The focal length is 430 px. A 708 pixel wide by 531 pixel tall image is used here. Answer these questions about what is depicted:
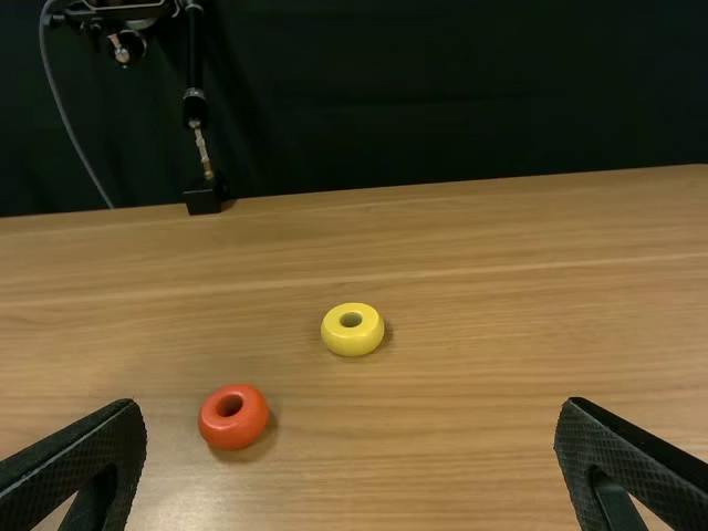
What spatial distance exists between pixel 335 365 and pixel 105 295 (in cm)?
27.0

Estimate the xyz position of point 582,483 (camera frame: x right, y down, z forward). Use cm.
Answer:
(4.6, 4.3, 8.4)

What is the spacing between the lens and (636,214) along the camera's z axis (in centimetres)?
47.5

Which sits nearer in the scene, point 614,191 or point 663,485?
point 663,485

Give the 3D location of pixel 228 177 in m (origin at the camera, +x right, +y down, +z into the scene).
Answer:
(-0.200, -0.152, 0.724)

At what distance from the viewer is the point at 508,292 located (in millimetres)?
377

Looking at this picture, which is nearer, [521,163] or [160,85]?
[160,85]

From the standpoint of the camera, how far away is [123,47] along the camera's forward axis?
48.3cm

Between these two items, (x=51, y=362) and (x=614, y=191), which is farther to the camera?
(x=614, y=191)

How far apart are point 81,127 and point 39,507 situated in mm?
769

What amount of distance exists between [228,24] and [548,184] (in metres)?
0.496

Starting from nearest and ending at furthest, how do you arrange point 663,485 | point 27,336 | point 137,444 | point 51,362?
1. point 663,485
2. point 137,444
3. point 51,362
4. point 27,336

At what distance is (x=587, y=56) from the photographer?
599 millimetres

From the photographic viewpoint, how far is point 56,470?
69 mm

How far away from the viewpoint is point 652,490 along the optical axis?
0.065 metres

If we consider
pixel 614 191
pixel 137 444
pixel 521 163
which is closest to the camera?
pixel 137 444

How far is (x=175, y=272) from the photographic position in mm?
464

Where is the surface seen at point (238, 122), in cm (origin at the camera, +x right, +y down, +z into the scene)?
(-17.1, -23.0, 67.6)

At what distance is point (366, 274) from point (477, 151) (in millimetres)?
369

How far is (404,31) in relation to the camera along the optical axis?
59.7cm

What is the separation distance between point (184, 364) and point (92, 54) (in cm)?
54.1

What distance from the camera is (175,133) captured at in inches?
26.76

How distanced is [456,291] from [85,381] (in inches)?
12.39
